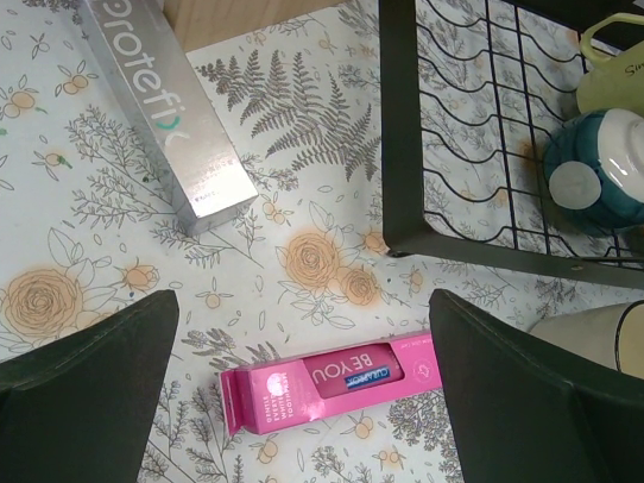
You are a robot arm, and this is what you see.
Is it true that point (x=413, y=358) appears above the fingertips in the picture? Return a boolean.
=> false
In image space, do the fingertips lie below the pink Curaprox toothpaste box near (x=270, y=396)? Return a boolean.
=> false
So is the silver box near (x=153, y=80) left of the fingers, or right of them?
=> left
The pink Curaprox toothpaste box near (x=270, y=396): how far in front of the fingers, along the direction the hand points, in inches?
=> about 0.9 in
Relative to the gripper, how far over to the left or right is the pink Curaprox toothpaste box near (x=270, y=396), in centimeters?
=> left 1.9 cm
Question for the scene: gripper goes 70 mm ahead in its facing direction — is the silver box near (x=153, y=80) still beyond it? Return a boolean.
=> true
